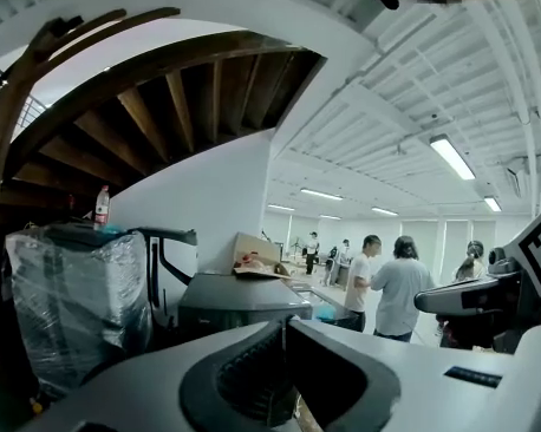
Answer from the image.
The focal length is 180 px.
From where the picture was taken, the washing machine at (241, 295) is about 79.9 cm away.
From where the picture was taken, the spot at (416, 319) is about 117.5 cm away.
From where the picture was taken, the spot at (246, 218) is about 210.4 cm away.
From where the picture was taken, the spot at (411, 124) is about 153.0 cm away.
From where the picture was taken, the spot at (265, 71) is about 119.8 cm away.
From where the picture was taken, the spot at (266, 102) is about 156.3 cm away.
